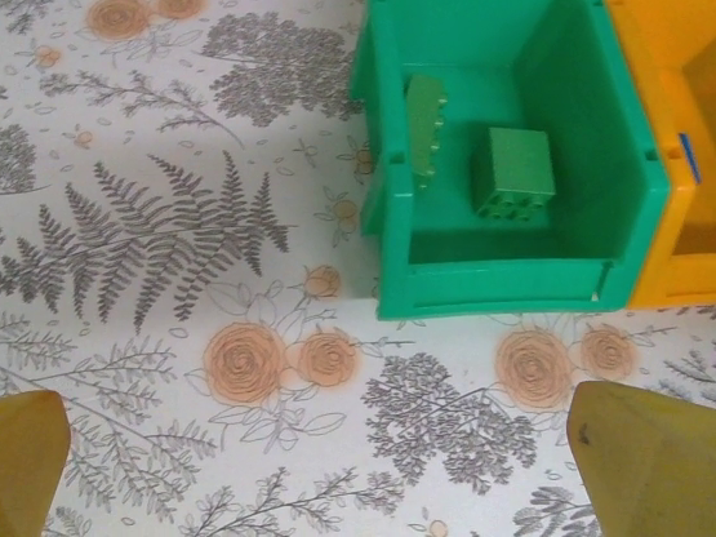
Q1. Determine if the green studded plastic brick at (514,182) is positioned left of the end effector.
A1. nope

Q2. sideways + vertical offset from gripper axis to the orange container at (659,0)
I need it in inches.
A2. Go 7.7 inches to the right and 2.5 inches up.

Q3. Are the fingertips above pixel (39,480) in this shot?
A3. Yep.

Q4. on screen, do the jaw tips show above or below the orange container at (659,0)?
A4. The jaw tips appear below the orange container at (659,0) in the photo.

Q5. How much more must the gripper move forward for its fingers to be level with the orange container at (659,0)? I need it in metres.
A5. 0.241 metres more.

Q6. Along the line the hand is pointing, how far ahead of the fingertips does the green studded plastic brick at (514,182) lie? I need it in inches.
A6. 6.8 inches forward.

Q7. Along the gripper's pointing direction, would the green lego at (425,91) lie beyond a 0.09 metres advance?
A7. yep

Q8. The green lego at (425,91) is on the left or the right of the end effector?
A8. Should be right.

